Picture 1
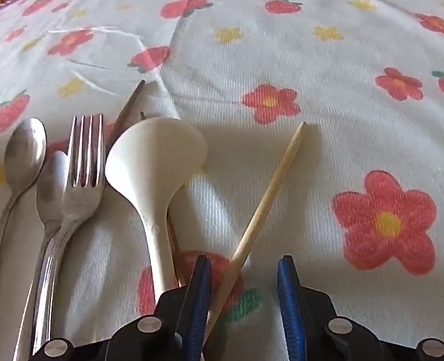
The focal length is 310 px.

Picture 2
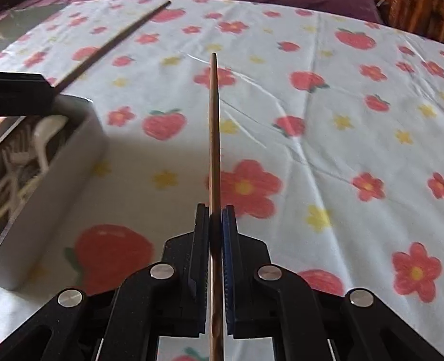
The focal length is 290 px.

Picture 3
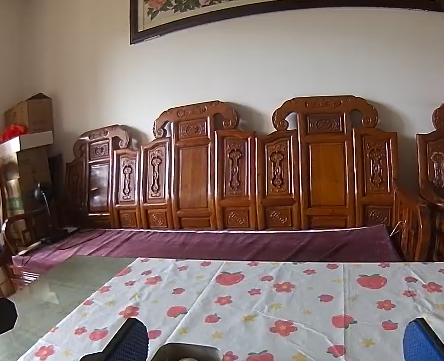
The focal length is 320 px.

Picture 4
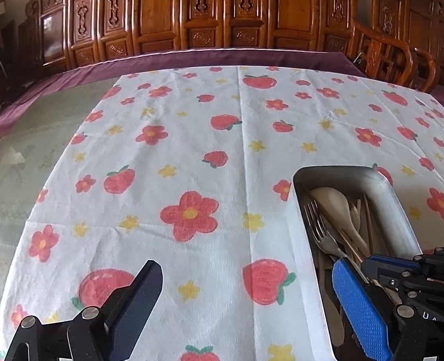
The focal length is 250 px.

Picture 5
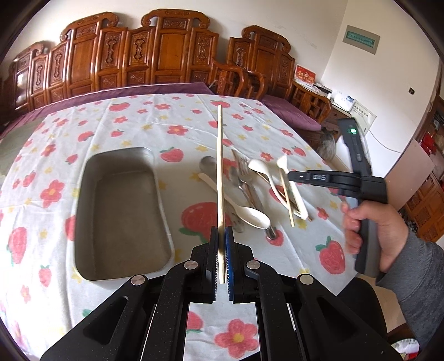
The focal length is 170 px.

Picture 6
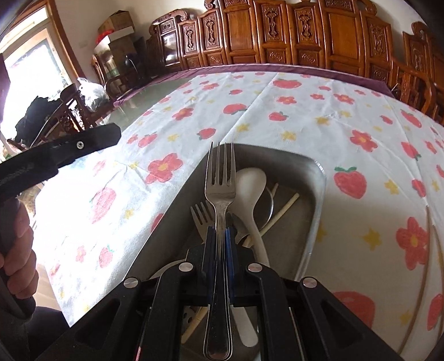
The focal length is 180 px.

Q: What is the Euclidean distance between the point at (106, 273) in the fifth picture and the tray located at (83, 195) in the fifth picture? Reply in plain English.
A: Taking depth into account, the point at (106, 273) in the fifth picture and the tray located at (83, 195) in the fifth picture are 116 mm apart.
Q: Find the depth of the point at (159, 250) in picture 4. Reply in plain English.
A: Along the camera's viewing axis, the point at (159, 250) in picture 4 is 253 mm out.
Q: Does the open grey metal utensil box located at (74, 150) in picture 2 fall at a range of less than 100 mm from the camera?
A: no
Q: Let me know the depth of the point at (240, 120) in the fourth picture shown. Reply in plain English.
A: Measured from the camera, the point at (240, 120) in the fourth picture shown is 419 mm away.
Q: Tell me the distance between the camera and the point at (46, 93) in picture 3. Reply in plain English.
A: The distance between the camera and the point at (46, 93) in picture 3 comes out to 2204 mm.
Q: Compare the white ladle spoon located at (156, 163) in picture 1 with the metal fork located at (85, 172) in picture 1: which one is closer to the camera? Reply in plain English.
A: From the camera's viewpoint, the closer of the white ladle spoon located at (156, 163) in picture 1 and the metal fork located at (85, 172) in picture 1 is the white ladle spoon.
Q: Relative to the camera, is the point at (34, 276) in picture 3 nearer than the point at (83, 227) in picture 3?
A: yes
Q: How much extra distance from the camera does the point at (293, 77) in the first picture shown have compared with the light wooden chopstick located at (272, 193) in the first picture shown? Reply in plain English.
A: Taking the light wooden chopstick located at (272, 193) in the first picture shown as the reference, the point at (293, 77) in the first picture shown is farther away by 48 mm.
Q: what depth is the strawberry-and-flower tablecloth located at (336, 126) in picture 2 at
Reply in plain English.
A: In camera coordinates, the strawberry-and-flower tablecloth located at (336, 126) in picture 2 has a depth of 318 mm.
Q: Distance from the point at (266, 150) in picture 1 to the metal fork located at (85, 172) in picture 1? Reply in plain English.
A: Between the metal fork located at (85, 172) in picture 1 and the point at (266, 150) in picture 1, the distance is 100 mm.
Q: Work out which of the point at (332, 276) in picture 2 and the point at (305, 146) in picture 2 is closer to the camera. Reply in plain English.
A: Of the point at (305, 146) in picture 2 and the point at (332, 276) in picture 2, the one nearer the lens is the point at (332, 276) in picture 2.
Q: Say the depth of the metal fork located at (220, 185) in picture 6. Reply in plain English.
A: From where the picture was taken, the metal fork located at (220, 185) in picture 6 is about 150 mm away.
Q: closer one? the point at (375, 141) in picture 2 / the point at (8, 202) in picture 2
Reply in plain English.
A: Out of the point at (375, 141) in picture 2 and the point at (8, 202) in picture 2, closest to the camera is the point at (8, 202) in picture 2.
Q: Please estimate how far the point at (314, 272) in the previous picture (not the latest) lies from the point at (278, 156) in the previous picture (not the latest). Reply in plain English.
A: The estimated distance from the point at (278, 156) in the previous picture (not the latest) to the point at (314, 272) in the previous picture (not the latest) is 310 mm.
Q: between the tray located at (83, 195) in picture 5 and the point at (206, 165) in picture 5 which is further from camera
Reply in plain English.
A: Comparing how far the tray located at (83, 195) in picture 5 and the point at (206, 165) in picture 5 are from the camera, the farther is the point at (206, 165) in picture 5.
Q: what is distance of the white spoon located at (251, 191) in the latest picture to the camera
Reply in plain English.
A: The white spoon located at (251, 191) in the latest picture sits 166 mm from the camera.
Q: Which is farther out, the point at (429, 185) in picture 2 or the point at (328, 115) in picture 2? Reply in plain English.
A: Of the point at (429, 185) in picture 2 and the point at (328, 115) in picture 2, the one sitting further away is the point at (328, 115) in picture 2.
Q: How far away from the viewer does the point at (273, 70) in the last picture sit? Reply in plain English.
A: The z-distance from the camera to the point at (273, 70) in the last picture is 823 mm.
